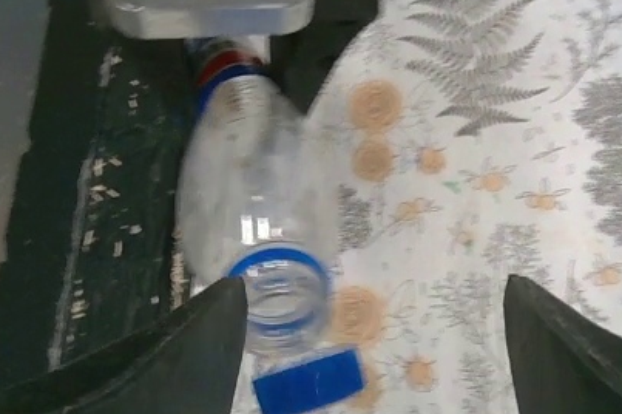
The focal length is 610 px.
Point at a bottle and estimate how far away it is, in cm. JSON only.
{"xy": [255, 209], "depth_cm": 18.0}
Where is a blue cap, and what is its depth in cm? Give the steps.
Pixel: (297, 390)
Opposite edges: (257, 402), (360, 369)
Size in pixels = sqrt((360 - 257)**2 + (402 - 369)**2) = 108 px
Real size ~ 2.9 cm
Depth = focal length * real size / size in pixels = 610 * 2.9 / 108 = 16.4 cm
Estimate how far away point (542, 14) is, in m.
0.43
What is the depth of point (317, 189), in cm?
20.0
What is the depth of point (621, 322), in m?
0.37
